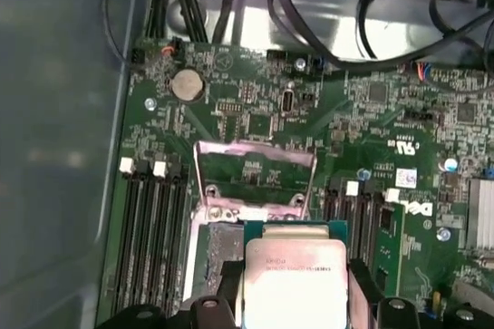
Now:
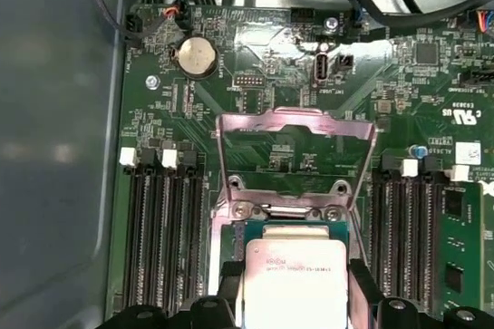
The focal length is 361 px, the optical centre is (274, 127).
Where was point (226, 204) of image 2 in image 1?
[203, 208]
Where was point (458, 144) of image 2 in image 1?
[398, 170]
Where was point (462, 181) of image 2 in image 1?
[393, 202]
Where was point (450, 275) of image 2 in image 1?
[379, 278]
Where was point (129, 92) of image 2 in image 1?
[130, 111]
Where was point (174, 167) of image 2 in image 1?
[163, 176]
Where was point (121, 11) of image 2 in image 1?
[128, 44]
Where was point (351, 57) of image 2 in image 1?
[313, 94]
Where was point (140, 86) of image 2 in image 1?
[140, 107]
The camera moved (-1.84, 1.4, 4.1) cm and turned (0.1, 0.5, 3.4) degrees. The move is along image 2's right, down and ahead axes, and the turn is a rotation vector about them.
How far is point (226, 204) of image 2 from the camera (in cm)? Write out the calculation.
In image 1: (203, 208)
Lens distortion: small
Corrected for the turn = (203, 208) rotated by (-0.1, -0.5, -3.4) degrees = (205, 213)
Shift in x = 205 - 226 = -21 px
Pixels from centre = 205 - 274 = -69 px
Depth = (focal length * move right - pixels from centre * move ahead) / shift = (361 * (-1.84) - (-69) * 4.1) / (-21) = (-664.24 - (-282.9)) / (-21) = -381.34 / (-21) = 18.2 cm
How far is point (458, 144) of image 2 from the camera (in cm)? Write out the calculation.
In image 1: (398, 170)
Lens distortion: small
Corrected for the turn = (398, 170) rotated by (-0.1, -0.5, -3.4) degrees = (397, 163)
Shift in x = 397 - 458 = -61 px
Pixels from centre = 397 - 274 = 123 px
Depth = (focal length * move right - pixels from centre * move ahead) / shift = (361 * (-1.84) - 123 * 4.1) / (-61) = (-664.24 - 504.3) / (-61) = -1168.54 / (-61) = 19.2 cm
